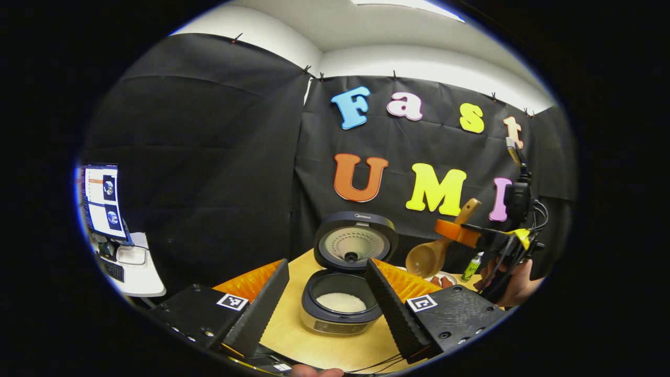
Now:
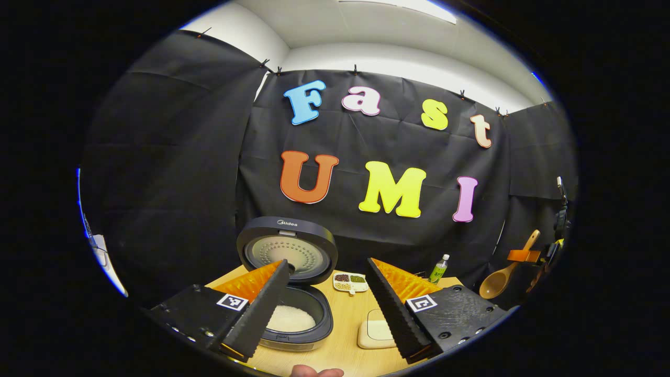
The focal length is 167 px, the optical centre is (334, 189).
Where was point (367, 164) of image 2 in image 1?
[414, 166]
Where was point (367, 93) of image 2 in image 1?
[409, 99]
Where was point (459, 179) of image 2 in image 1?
[496, 180]
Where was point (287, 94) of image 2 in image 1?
[334, 100]
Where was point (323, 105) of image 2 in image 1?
[369, 110]
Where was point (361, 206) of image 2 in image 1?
[408, 205]
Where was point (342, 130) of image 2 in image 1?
[389, 134]
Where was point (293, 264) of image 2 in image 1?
[357, 252]
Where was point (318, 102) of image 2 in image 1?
[365, 108]
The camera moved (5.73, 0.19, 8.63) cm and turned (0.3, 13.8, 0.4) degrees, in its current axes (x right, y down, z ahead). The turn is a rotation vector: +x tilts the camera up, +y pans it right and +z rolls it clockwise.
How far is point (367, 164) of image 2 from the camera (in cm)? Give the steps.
Same point in image 1: (414, 166)
Lens distortion: too large to triangulate
Depth by eye ≈ 83.1 cm
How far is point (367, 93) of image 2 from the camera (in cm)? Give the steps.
Same point in image 1: (409, 99)
Lens distortion: too large to triangulate
Depth by eye ≈ 82.3 cm
